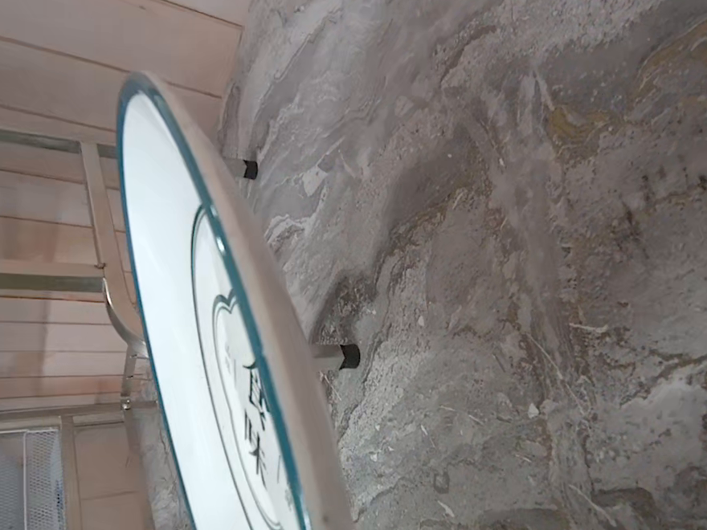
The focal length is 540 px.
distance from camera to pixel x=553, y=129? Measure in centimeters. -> 24.8
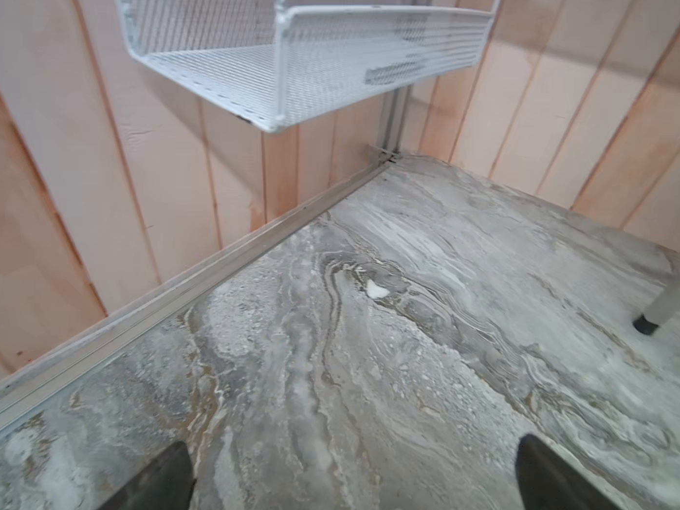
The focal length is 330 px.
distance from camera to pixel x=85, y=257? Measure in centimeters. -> 25.0
